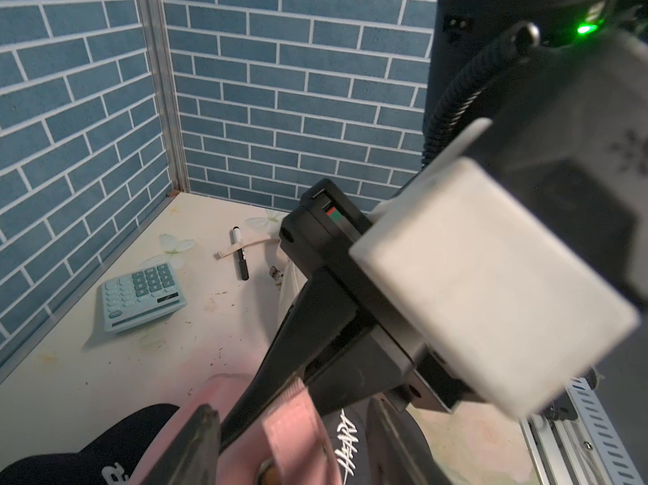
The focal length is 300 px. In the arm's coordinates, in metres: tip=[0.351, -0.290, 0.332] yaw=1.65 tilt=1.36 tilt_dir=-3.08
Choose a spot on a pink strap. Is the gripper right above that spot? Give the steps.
Pink strap: at (290, 427)
Where the gripper would land: (291, 410)
Gap right in the picture: about 0.000 m
Gap up in the picture: about -0.004 m
Picture right, in the arm's axes = (cos(yaw), sin(yaw)) = (cos(1.65), sin(1.65)) = (-0.079, 0.997)
Picture up, in the arm's axes = (-sin(yaw), cos(yaw)) = (-0.997, -0.079)
Move = gap right * picture right + gap up * picture up = 0.000 * (-0.079, 0.997) + (-0.004) * (-0.997, -0.079) = (0.004, 0.000) m
Goal = tip + move = (0.351, -0.290) + (0.004, 0.000) = (0.355, -0.290) m
Length of the move = sqrt(0.004^2 + 0.000^2) = 0.004 m
Lined up (within 0.02 m)? 0.004 < 0.02, so yes
